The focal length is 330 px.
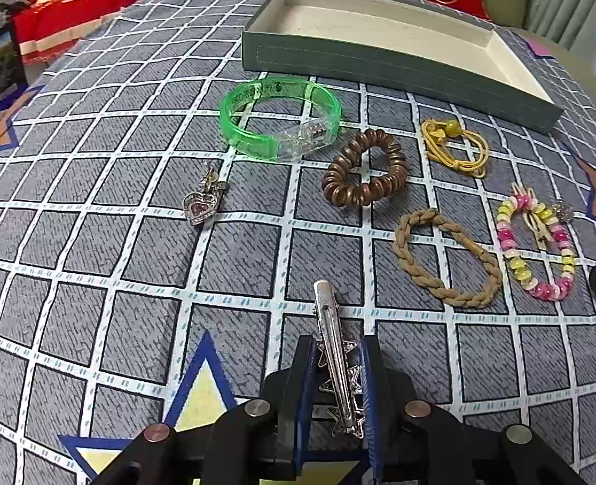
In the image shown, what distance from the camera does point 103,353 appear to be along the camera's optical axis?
12.0 cm

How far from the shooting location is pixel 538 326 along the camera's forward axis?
13.6 cm

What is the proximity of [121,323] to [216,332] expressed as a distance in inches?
1.78

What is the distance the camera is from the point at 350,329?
0.438 ft

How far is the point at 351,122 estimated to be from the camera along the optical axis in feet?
0.69

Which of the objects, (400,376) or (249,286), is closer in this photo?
(400,376)

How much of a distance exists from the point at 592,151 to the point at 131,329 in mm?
443

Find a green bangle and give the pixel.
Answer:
(279,116)

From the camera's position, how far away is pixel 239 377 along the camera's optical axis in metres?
0.12

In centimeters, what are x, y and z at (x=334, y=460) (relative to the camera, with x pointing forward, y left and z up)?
(10.4, -1.1, -8.2)

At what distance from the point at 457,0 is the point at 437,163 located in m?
1.05

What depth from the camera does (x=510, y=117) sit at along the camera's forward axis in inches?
9.29

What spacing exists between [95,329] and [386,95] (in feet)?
0.81

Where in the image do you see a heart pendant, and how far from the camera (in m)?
(202,202), 0.163 m

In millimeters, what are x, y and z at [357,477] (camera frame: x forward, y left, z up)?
(100, -20, -88)

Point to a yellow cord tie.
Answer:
(455, 145)

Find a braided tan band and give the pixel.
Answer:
[448, 255]

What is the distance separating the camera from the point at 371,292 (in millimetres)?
143

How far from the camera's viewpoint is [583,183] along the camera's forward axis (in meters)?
0.21

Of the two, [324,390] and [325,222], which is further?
[325,222]

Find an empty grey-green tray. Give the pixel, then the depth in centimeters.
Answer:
(389, 71), 22.7 centimeters

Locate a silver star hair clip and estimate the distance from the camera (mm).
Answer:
(335, 354), 120 mm

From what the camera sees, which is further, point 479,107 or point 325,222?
point 479,107
